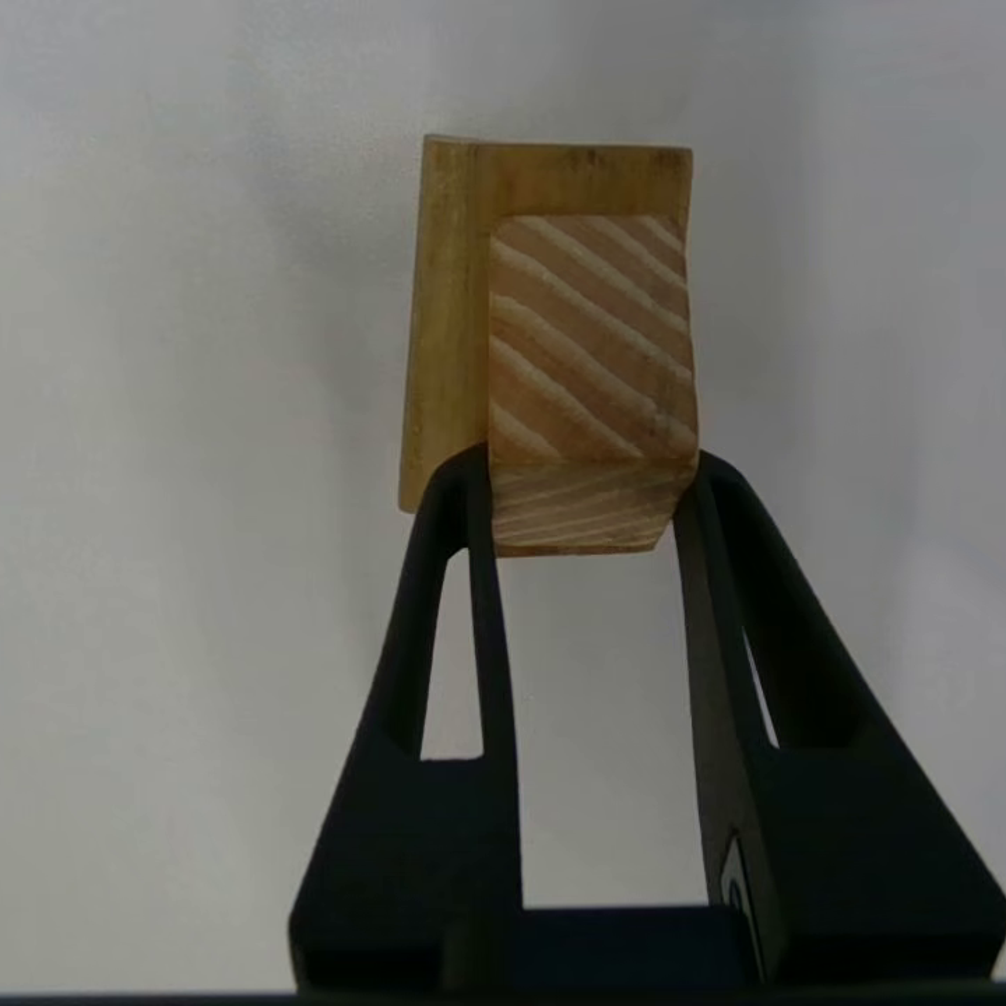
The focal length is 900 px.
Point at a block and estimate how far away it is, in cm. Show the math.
Position in the image: (552, 319)
Endpoints: (544, 554), (564, 145)
Span in pixels = √((564 - 544)² + (554 - 145)²) = 409 px
Real span ≈ 5.3 cm
Depth = focal length × real span / span in pixels = 900 × 5.3 / 409 = 11.7 cm
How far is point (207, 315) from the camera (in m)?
0.167
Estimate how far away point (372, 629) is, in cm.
19.6
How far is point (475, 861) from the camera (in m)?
0.070
